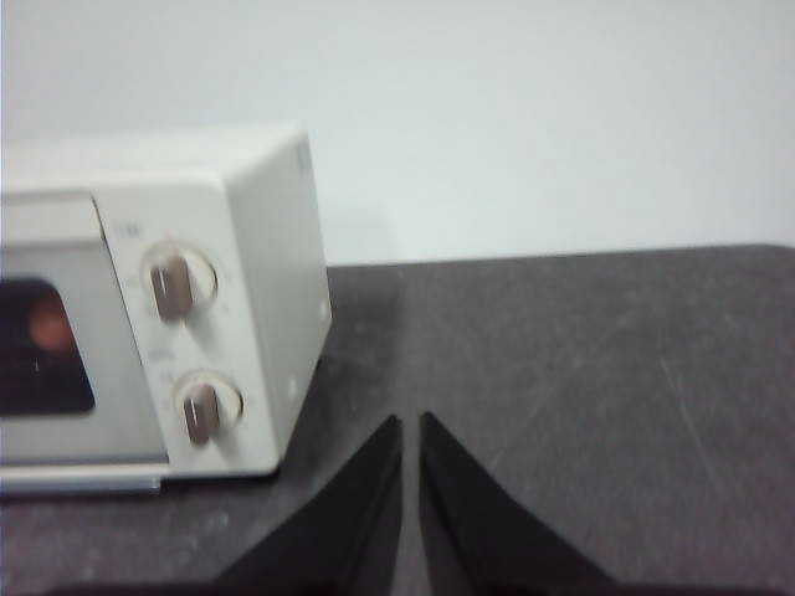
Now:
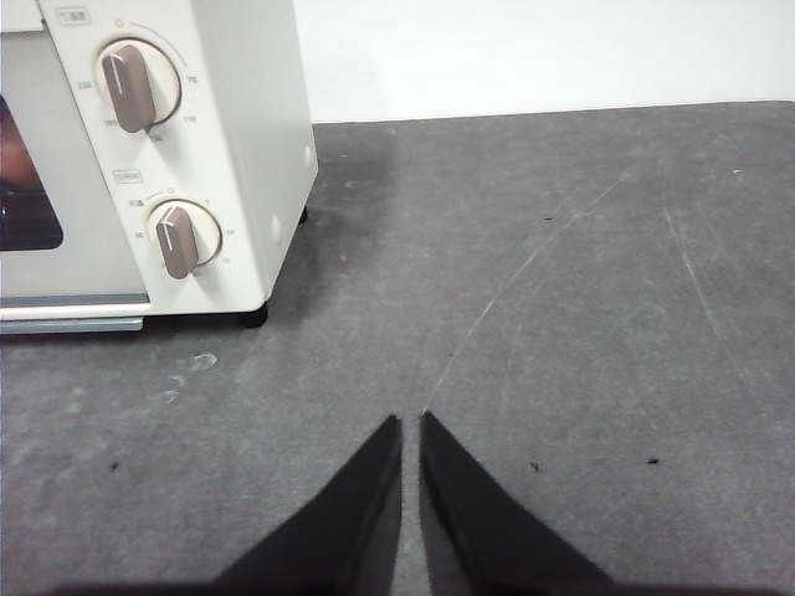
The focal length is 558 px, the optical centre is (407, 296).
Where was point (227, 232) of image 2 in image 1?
[248, 403]
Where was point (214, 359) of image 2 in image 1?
[227, 518]
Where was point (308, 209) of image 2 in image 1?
[322, 358]
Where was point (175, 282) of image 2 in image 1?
[196, 449]
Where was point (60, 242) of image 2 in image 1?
[91, 410]
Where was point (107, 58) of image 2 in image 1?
[155, 269]
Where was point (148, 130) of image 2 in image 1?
[184, 318]
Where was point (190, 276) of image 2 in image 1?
[211, 442]
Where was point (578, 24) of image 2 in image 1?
[569, 180]
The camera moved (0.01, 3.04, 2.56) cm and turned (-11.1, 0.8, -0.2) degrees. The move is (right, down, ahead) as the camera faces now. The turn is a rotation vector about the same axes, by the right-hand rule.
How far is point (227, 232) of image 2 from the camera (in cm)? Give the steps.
Same point in image 1: (248, 403)
Lens distortion: small
With the camera's turn undone = (248, 403) rotated by (11.1, -0.8, 0.2) degrees = (242, 293)
Shift in y = 293 - 232 = 61 px
Pixels from centre = 293 - 296 = -3 px
Depth = (focal length · move down - pixels from centre · move ahead) / shift = (558 · 3.04 - (-3) · 2.56) / 61 = (1696.32 - (-7.68)) / 61 = 1704 / 61 = 27.9 cm
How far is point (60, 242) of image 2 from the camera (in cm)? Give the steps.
Same point in image 1: (91, 410)
Lens distortion: small
With the camera's turn undone = (91, 410) rotated by (11.1, -0.8, 0.2) degrees = (87, 300)
Shift in y = 300 - 242 = 58 px
Pixels from centre = 300 - 296 = 4 px
Depth = (focal length · move down - pixels from centre · move ahead) / shift = (558 · 3.04 - 4 · 2.56) / 58 = (1696.32 - 10.24) / 58 = 1686.08 / 58 = 29.1 cm
